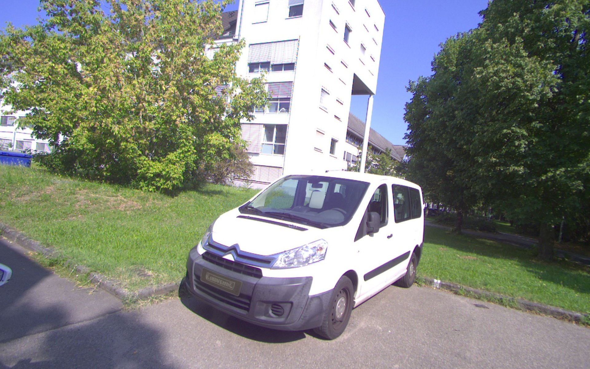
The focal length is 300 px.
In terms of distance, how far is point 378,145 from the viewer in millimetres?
65782

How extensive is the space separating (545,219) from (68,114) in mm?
15499

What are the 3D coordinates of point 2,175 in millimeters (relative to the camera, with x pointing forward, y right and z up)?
(8408, -8157, 451)

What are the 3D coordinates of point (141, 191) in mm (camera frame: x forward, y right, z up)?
(10055, -5128, 35)

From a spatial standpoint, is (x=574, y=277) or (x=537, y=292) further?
(x=574, y=277)

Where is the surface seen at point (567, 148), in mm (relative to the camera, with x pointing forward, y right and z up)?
(9095, 8124, 1261)

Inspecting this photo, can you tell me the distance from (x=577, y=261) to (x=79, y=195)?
727 inches

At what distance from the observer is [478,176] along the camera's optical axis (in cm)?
1257

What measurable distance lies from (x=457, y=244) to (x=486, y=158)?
434 cm

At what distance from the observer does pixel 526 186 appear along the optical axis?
11.1 meters

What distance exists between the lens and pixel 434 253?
29.9 ft

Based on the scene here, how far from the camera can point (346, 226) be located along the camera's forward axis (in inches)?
130

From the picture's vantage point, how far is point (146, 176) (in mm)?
10276

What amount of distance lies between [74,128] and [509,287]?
12664 millimetres

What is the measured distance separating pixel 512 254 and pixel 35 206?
15422mm

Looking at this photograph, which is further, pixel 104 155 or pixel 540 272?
pixel 104 155

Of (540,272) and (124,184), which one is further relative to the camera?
(124,184)

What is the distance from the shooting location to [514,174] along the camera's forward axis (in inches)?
382

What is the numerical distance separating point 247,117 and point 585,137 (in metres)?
10.2

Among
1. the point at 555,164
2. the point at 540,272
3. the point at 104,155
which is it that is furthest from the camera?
the point at 104,155

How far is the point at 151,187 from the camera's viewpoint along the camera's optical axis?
10114 mm

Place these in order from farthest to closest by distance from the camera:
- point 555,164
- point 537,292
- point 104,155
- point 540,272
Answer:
point 104,155 > point 555,164 > point 540,272 > point 537,292

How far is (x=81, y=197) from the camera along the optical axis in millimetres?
8311
